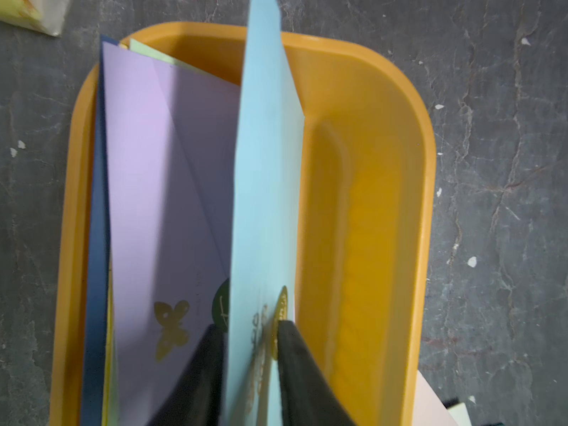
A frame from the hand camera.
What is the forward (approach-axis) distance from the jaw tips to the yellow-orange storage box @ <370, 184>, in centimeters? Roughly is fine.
The yellow-orange storage box @ <370, 184> is 7 cm ahead.
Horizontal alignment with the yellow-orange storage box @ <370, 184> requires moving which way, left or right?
Pretty sure it's right.
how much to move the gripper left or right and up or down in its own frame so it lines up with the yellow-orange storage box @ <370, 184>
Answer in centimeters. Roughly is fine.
The in-plane displacement from the gripper axis to the yellow-orange storage box @ <370, 184> amounts to 7 cm right and 3 cm up.
